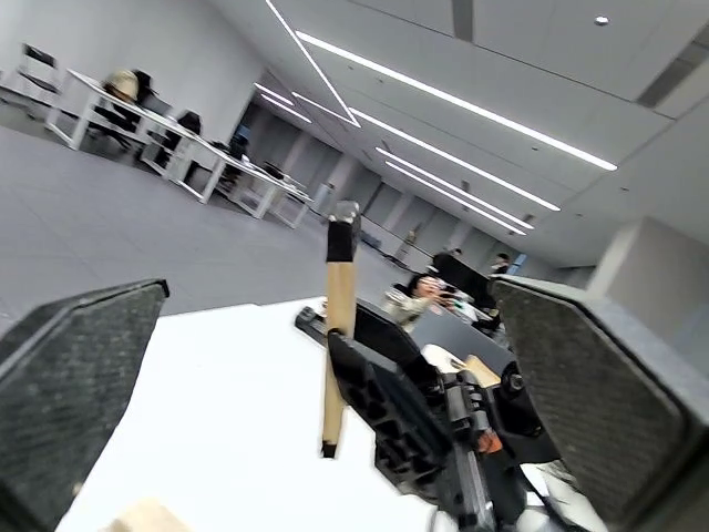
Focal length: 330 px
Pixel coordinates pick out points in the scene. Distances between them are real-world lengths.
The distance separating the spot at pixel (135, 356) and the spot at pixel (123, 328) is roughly 1 centimeter.
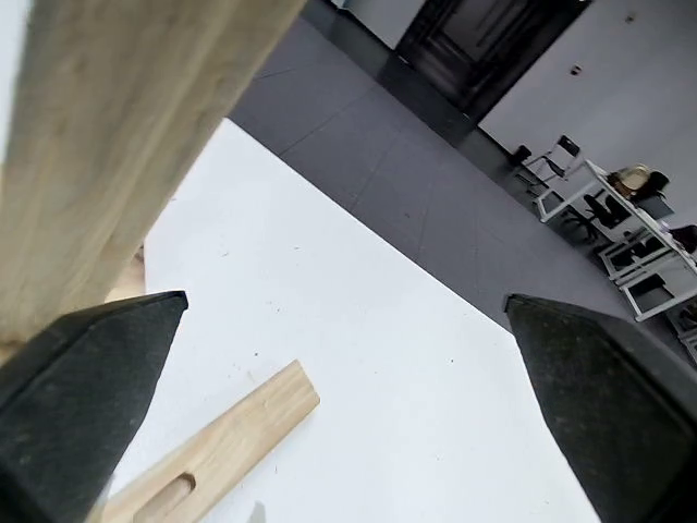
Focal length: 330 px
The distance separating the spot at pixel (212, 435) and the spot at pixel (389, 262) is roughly 31 centimeters.
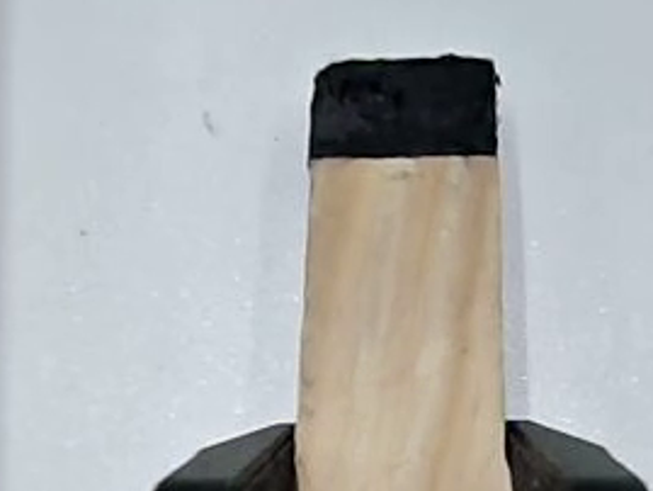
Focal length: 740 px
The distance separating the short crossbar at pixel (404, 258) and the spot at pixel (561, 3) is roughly 7 centimeters.
